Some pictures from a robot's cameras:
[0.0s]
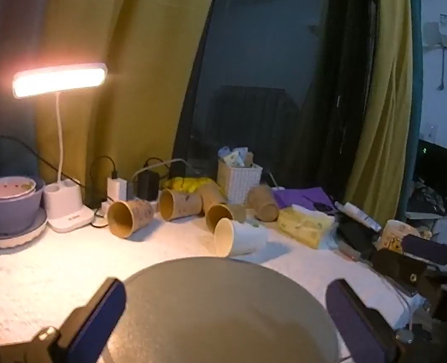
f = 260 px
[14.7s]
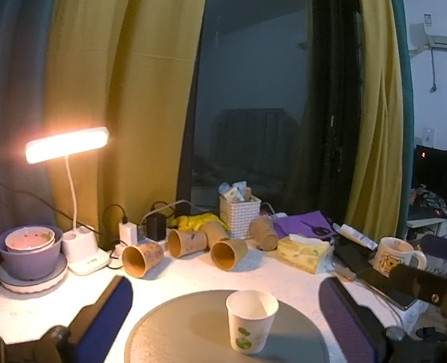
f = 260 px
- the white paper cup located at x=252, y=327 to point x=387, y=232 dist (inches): 45.5
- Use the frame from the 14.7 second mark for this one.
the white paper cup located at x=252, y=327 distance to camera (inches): 11.8
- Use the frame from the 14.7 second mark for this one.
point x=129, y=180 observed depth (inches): 24.3
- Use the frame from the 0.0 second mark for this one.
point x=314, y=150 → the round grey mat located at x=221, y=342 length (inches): 46.5
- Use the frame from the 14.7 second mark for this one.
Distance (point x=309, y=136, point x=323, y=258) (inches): 35.5
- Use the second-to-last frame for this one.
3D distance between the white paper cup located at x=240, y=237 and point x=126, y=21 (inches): 20.6
